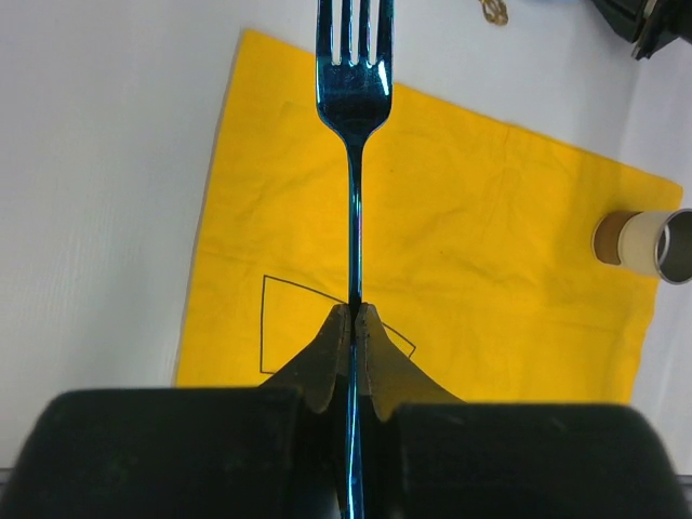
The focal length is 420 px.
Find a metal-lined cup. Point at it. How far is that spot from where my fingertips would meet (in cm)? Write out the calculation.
Where the fingertips would meet: pixel (354, 314), depth ≈ 14.9 cm
Metal-lined cup: pixel (644, 242), depth ≈ 42.7 cm
Forward = object depth − fingertip depth = 42.7 − 14.9 = 27.8 cm
Right of the fingertips ≈ 29.9 cm
Down from the fingertips ≈ -3.7 cm
Total distance = √(forward² + right² + down²) = √(27.8² + 29.9² + (-3.7)²) = 41.0 cm
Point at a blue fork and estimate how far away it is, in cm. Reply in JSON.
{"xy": [354, 87], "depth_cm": 12.7}
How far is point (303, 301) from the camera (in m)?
0.39
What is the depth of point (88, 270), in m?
0.33
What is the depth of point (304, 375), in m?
0.08
